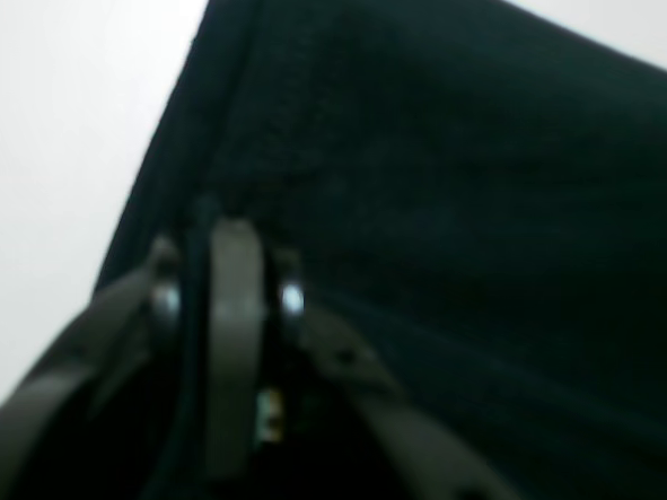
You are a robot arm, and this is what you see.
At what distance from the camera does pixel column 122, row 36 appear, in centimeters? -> 15.9 cm.
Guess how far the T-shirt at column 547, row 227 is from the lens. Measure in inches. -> 6.6 in.
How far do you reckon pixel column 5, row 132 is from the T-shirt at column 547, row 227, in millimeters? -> 142 mm.
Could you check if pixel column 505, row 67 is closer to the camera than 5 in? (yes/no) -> No.
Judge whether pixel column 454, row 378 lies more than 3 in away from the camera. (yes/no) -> Yes.
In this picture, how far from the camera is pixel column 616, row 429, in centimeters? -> 17.1 cm.
